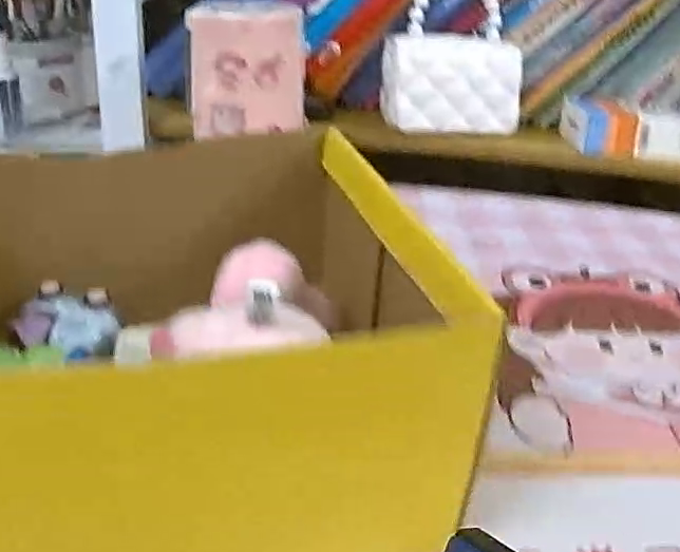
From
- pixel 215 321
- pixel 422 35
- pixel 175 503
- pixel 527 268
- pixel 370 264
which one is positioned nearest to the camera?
pixel 175 503

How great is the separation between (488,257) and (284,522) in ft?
1.144

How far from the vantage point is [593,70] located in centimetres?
73.8

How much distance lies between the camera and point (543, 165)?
0.751 m

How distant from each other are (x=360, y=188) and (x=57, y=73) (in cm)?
54.1

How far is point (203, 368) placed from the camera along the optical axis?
237 millimetres

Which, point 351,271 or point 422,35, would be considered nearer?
point 351,271

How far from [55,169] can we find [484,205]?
0.391 m

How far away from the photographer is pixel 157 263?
44.7 cm

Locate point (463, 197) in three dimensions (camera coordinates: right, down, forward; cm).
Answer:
(10.9, -6.9, 69.0)

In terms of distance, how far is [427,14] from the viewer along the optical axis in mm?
692

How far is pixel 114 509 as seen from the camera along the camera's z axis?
255 millimetres

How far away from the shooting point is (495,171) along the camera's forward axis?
75.6cm

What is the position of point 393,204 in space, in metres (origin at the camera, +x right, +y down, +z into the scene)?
(0.024, -0.032, 0.352)

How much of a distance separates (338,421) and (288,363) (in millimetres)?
32

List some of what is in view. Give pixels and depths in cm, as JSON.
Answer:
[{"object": "yellow box", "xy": [145, 453], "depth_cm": 24.7}]

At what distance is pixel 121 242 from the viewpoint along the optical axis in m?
0.434

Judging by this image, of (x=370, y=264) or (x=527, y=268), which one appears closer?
(x=370, y=264)
